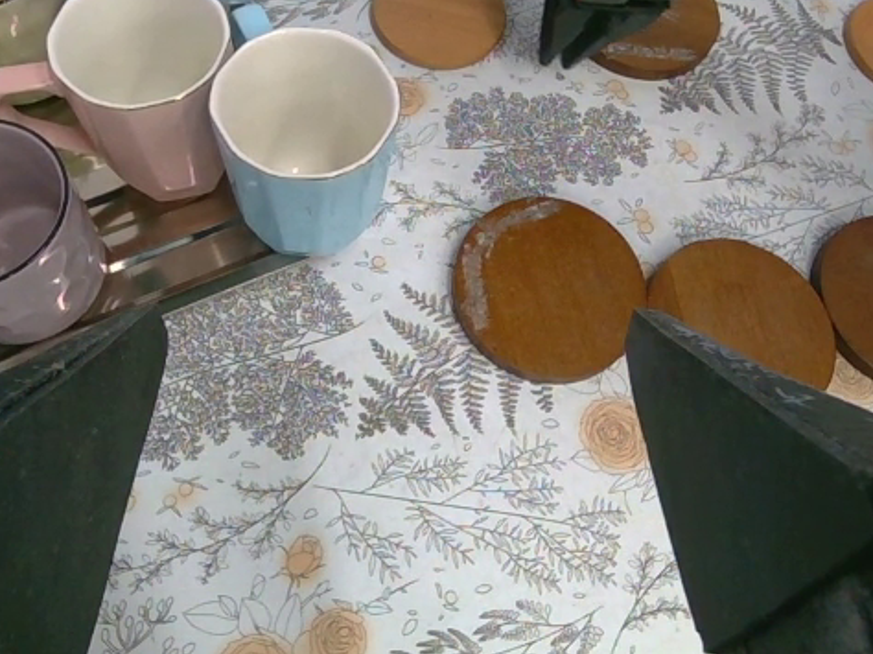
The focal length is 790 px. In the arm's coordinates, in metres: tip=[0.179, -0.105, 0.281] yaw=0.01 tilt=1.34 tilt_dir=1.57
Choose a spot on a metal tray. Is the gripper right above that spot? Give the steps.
Metal tray: pixel (174, 266)
Where the gripper would land: (356, 514)
Gap right in the image ≈ -0.105 m
Gap up in the image ≈ 0.127 m
Image right, in the arm's axes = (cos(yaw), sin(yaw)) = (cos(0.01), sin(0.01)) = (1.000, 0.010)
Image up, in the arm's axes = (-sin(yaw), cos(yaw)) = (-0.010, 1.000)
Move = gap right · image right + gap up · image up = -0.105 · (1.000, 0.010) + 0.127 · (-0.010, 1.000) = (-0.106, 0.126) m
New position = tip + move = (0.179, -0.105) + (-0.106, 0.126) = (0.073, 0.021) m
Distance to move = √((-0.106)² + 0.126²) = 0.165 m
Lined up (within 0.02 m)? 0.165 ≥ 0.02, so no
